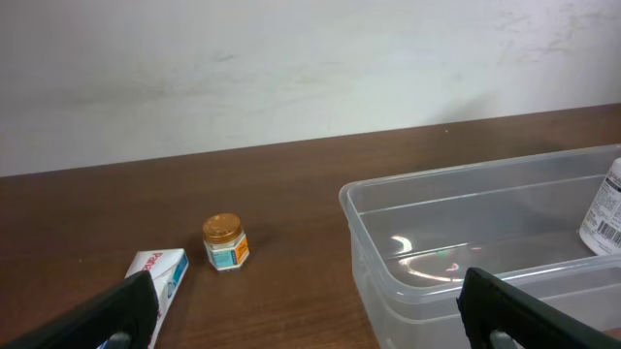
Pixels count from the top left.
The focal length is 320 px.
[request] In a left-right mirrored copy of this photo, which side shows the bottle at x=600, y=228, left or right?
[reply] left
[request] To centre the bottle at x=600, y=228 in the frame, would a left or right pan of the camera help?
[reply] right
